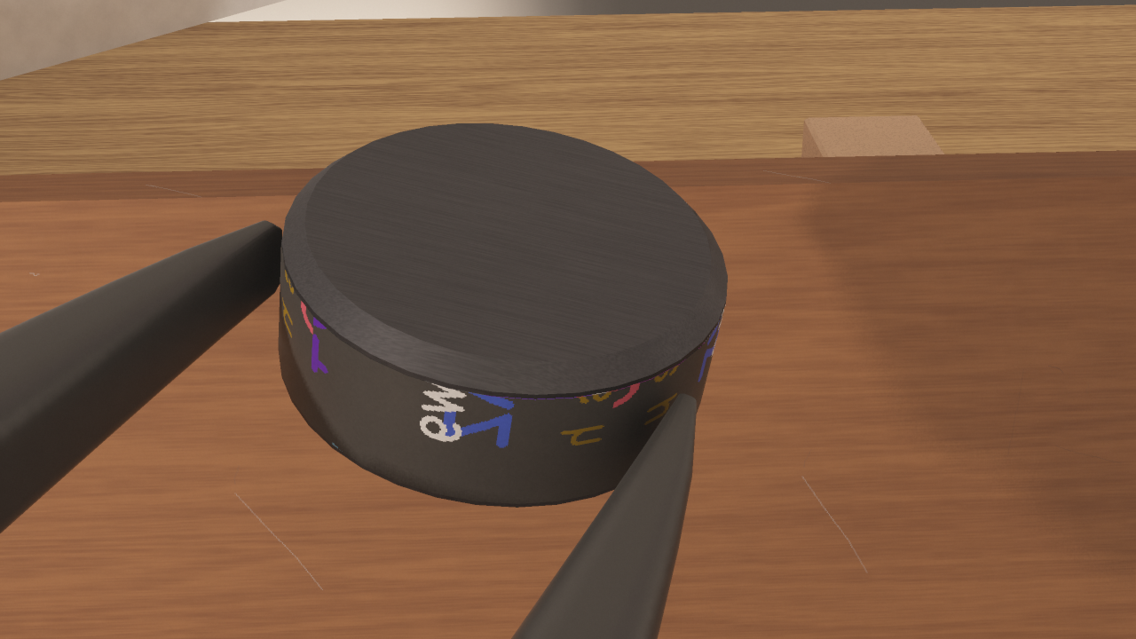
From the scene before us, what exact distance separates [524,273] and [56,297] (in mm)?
222

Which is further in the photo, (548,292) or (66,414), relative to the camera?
(548,292)

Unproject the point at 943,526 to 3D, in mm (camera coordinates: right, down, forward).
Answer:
(123, 68, 503)

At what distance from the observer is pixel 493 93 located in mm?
3690

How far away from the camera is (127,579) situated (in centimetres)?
49.9

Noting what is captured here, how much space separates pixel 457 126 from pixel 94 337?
9.2 cm

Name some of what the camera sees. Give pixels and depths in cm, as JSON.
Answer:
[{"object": "can", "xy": [494, 311], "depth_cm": 27.0}]

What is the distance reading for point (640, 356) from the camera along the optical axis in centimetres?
26.7

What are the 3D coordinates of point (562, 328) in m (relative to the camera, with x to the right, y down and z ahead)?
(-0.001, 0.002, 0.268)

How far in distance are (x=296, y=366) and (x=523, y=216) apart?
0.169 ft

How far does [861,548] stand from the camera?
0.506 m

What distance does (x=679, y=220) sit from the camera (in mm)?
300

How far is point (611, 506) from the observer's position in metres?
0.246

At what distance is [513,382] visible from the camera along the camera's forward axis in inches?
10.21

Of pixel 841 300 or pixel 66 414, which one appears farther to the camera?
pixel 841 300

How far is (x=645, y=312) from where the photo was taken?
0.275 metres

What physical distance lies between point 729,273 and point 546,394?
8.05 inches

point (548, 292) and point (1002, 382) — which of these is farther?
point (1002, 382)
